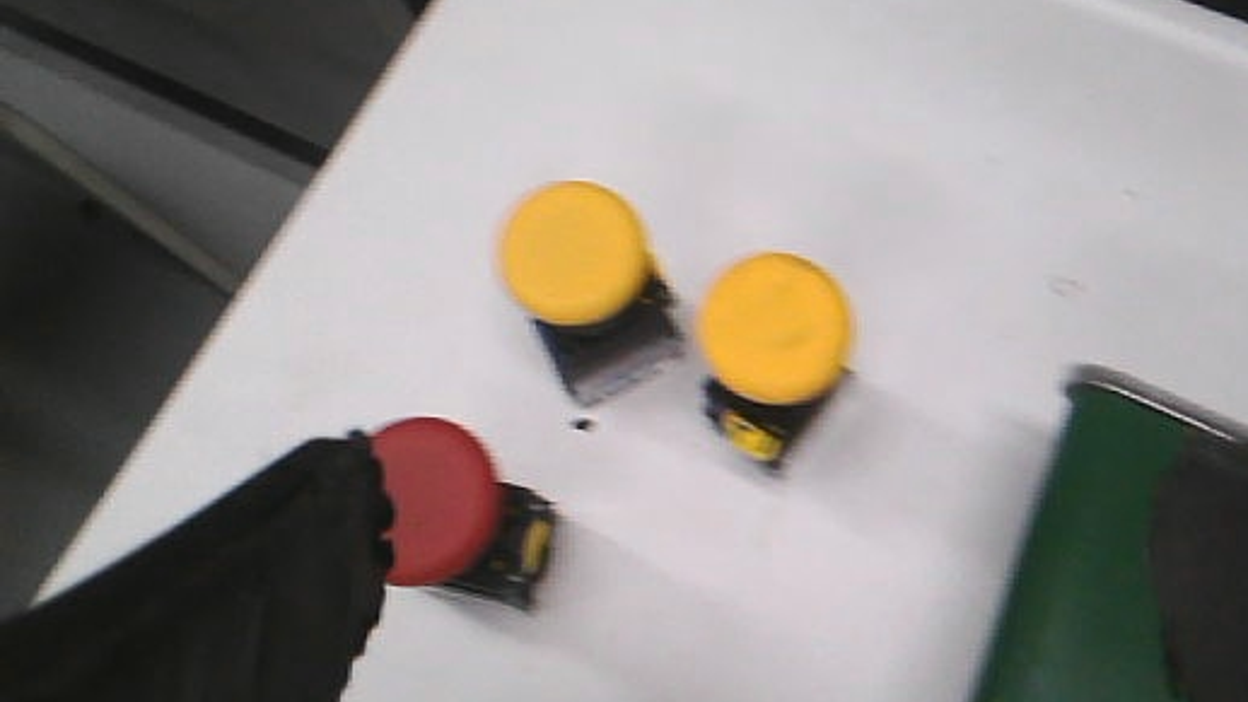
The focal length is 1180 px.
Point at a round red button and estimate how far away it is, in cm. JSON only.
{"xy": [438, 466], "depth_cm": 27.2}
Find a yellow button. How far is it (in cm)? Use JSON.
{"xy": [776, 322], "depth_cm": 28.5}
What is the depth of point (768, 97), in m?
0.398
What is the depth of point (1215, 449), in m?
0.102
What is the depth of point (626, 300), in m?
0.291
